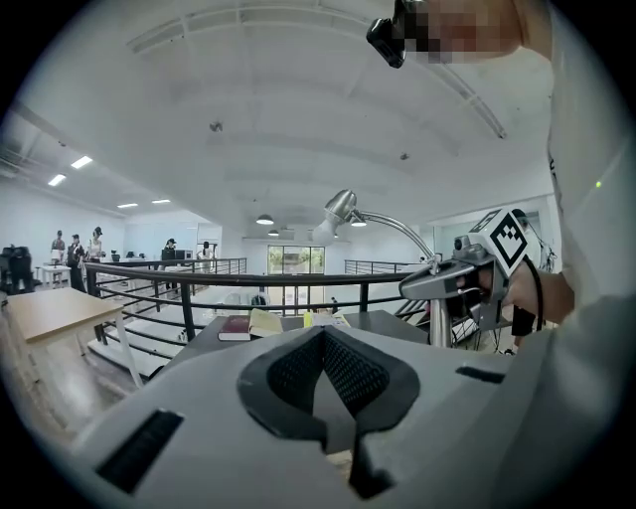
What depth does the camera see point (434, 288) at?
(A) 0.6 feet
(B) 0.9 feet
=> A
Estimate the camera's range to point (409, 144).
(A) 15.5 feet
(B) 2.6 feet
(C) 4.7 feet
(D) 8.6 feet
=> D
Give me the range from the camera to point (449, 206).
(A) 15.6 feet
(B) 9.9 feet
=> B
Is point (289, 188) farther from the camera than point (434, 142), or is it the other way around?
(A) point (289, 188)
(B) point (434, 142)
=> A
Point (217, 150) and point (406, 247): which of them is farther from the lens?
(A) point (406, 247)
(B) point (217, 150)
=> A
